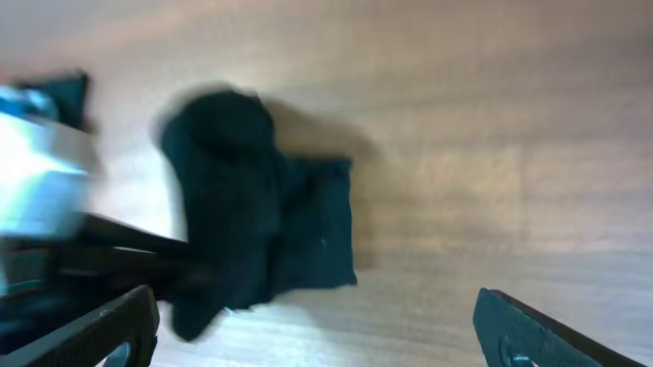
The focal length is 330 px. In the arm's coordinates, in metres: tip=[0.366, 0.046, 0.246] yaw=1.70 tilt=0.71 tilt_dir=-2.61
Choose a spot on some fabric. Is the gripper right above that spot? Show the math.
Fabric: at (268, 210)
Going straight down, the gripper lands at: (404, 269)
Offset right in the image ≈ -0.114 m
Offset up in the image ≈ 0.054 m
Image right, in the arm's axes = (cos(yaw), sin(yaw)) = (cos(1.70), sin(1.70)) = (-0.129, 0.992)
Image up, in the arm's axes = (-sin(yaw), cos(yaw)) = (-0.992, -0.129)
Move = offset right × image right + offset up × image up = -0.114 × (-0.129, 0.992) + 0.054 × (-0.992, -0.129) = (-0.039, -0.120) m
New position = tip + move = (0.366, 0.046) + (-0.039, -0.120) = (0.327, -0.074) m
Distance to move = √((-0.039)² + (-0.120)²) = 0.126 m
Lined up (within 0.02 m)? 0.126 ≥ 0.02, so no
